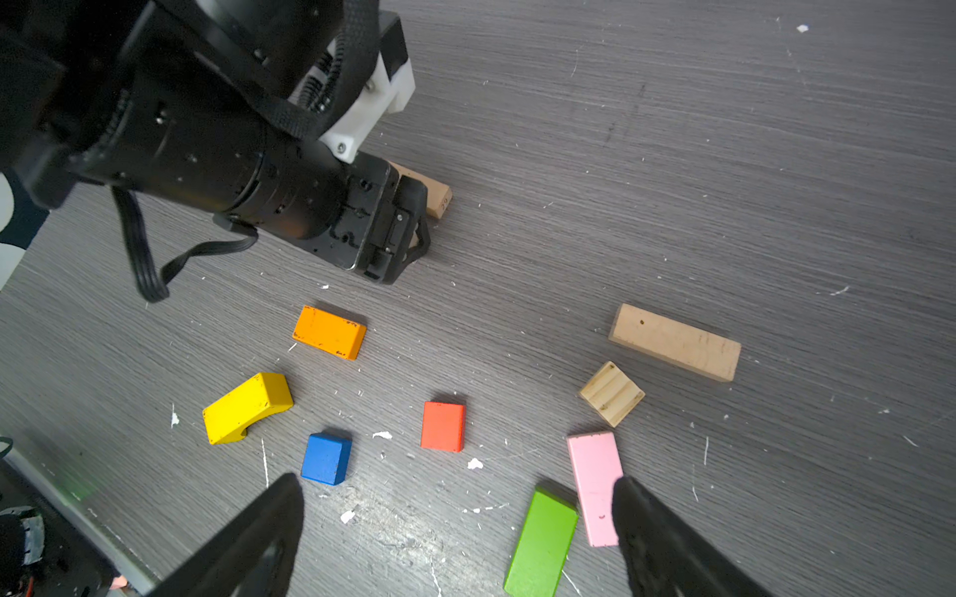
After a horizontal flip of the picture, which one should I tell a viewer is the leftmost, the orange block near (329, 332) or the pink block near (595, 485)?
The pink block

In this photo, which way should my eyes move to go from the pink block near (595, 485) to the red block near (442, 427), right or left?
Left

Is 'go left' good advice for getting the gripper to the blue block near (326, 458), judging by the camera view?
Yes

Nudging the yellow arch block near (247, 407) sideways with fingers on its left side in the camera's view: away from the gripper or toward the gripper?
Toward the gripper

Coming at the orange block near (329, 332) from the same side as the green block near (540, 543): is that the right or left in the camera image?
Right

